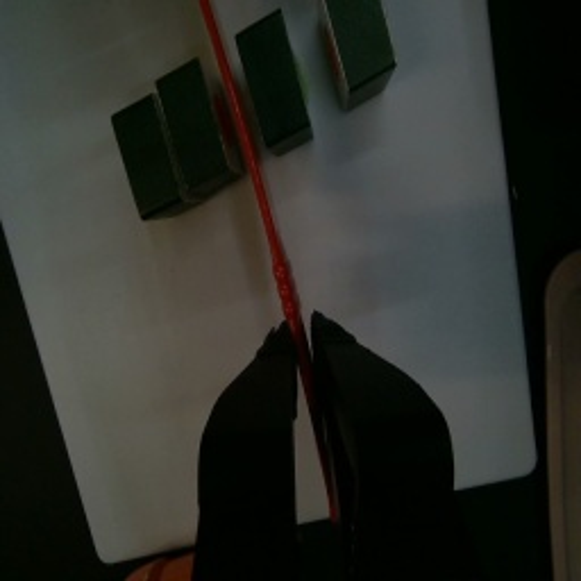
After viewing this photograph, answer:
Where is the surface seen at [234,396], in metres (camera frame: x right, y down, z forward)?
(-0.014, 0.019, 0.086)

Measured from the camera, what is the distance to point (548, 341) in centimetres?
17.9

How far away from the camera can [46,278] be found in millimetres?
202

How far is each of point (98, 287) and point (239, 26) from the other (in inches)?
5.13

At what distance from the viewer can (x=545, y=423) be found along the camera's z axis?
18.7cm

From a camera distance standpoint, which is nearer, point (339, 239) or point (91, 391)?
point (339, 239)

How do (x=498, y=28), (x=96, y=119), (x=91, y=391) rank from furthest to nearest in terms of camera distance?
1. (x=91, y=391)
2. (x=96, y=119)
3. (x=498, y=28)

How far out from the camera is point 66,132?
189 millimetres

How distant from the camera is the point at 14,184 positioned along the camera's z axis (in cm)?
19.6

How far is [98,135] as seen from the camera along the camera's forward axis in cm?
18.8

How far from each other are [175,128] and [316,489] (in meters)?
0.160

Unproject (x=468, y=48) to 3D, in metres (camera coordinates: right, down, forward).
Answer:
(0.083, -0.086, 0.167)

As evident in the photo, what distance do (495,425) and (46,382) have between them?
26.0 cm

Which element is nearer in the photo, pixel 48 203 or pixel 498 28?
pixel 498 28

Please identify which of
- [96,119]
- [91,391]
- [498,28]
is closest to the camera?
[498,28]

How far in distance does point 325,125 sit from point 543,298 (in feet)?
0.420

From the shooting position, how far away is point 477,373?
0.187 meters

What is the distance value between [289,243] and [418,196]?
6.8cm

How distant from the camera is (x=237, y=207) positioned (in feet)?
0.613

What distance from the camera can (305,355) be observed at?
120 millimetres

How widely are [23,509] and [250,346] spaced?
6.83 inches

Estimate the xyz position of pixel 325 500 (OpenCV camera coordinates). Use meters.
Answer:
(0.019, 0.091, 0.205)
